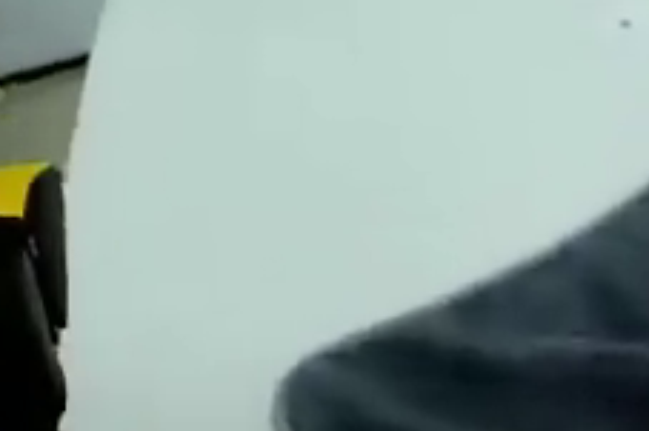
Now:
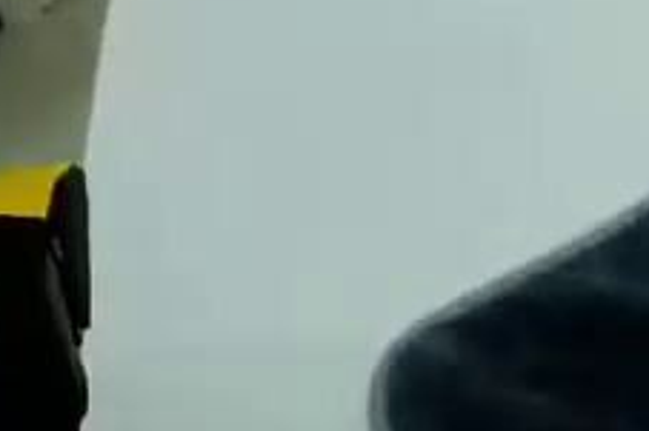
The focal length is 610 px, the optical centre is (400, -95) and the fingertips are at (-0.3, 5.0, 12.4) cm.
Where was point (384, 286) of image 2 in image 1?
[296, 332]
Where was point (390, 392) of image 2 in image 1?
[293, 409]
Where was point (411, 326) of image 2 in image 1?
[311, 354]
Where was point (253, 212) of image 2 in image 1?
[198, 276]
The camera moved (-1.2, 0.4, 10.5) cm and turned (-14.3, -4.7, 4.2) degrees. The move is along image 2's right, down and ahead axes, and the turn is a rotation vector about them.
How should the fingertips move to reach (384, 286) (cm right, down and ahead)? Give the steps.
Same point in image 1: (296, 332)
Lens distortion: too large to triangulate
Depth ≈ 20.5 cm
Right of the camera ≈ -0.6 cm
Down from the camera ≈ 15.0 cm
Offset = (right, down, depth) - fingertips = (-0.6, 15.0, 20.5) - (-0.3, 5.0, 12.4) = (-0.3, 10.0, 8.1) cm
Between the fingers? no
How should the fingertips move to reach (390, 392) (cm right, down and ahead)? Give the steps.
Same point in image 1: (293, 409)
Lens distortion: too large to triangulate
Depth ≈ 16.3 cm
Right of the camera ≈ -0.4 cm
Down from the camera ≈ 17.1 cm
Offset = (right, down, depth) - fingertips = (-0.4, 17.1, 16.3) - (-0.3, 5.0, 12.4) = (-0.1, 12.1, 3.9) cm
Between the fingers? no
